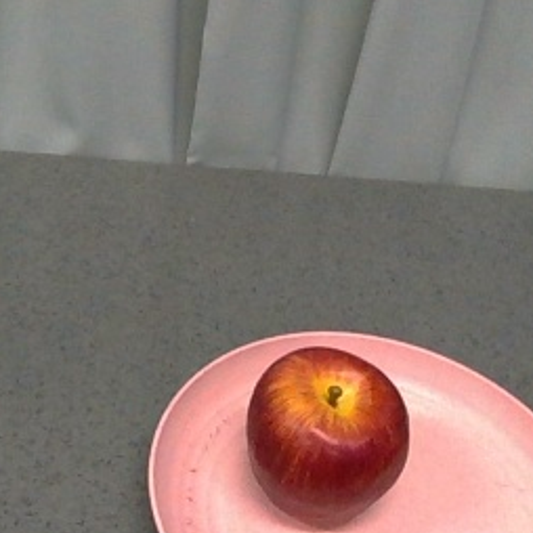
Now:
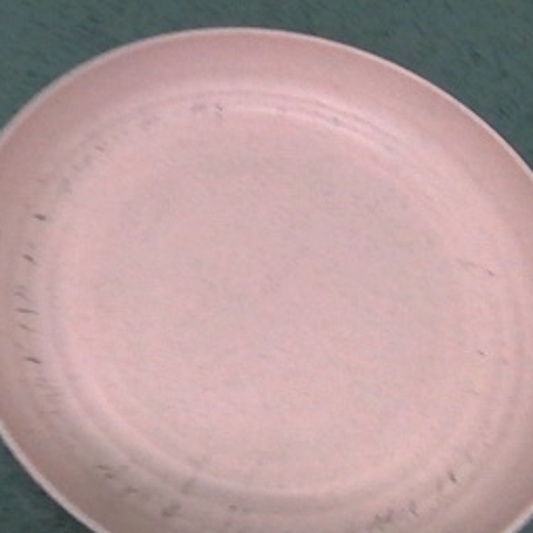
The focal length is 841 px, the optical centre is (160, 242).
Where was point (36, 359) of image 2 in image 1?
out of view
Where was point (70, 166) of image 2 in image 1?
[210, 434]
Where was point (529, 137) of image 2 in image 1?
[526, 396]
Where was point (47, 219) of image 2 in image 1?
[201, 471]
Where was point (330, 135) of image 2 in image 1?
hidden
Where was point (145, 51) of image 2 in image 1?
[250, 352]
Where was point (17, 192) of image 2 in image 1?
[179, 452]
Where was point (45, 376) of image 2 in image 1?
out of view
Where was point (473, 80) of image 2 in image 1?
[477, 359]
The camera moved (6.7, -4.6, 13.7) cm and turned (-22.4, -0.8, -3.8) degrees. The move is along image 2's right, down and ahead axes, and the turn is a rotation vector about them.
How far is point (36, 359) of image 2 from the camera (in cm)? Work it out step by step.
Same point in image 1: out of view, so can't triangulate
Estimated depth ≈ 28.5 cm
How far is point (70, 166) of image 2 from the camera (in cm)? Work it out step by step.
Same point in image 1: (210, 434)
Lens distortion: small
With the camera's turn undone = (210, 434) rotated by (22.4, 0.8, 3.8) degrees = (220, 104)
Shift in x = 220 - 70 = 150 px
Pixels from centre = 220 - 160 = 60 px
Depth = (focal length * move right - pixels from centre * move ahead) / shift = (841 * 6.7 - 60 * 13.7) / 150 = (5634.7 - 822) / 150 = 4812.7 / 150 = 32.1 cm
